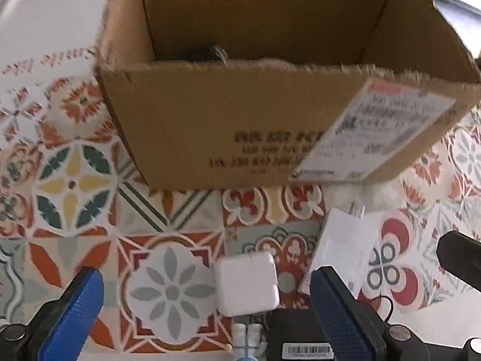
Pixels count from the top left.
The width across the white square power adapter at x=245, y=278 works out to 4.4 centimetres.
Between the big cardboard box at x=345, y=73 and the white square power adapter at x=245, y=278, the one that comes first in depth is the big cardboard box.
